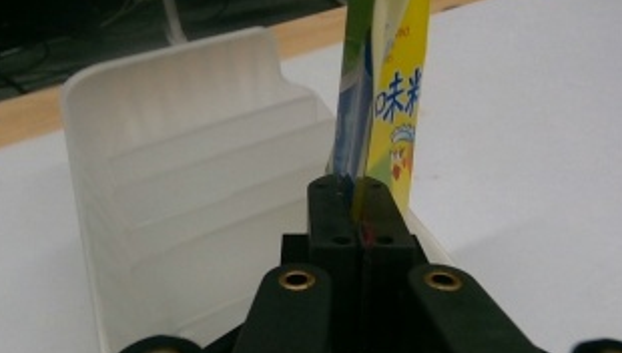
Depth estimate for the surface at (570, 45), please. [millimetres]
422 millimetres
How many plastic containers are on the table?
There is one plastic container.
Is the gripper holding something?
Yes, a packet.
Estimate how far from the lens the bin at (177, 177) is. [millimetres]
275 millimetres
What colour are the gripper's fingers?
Black.
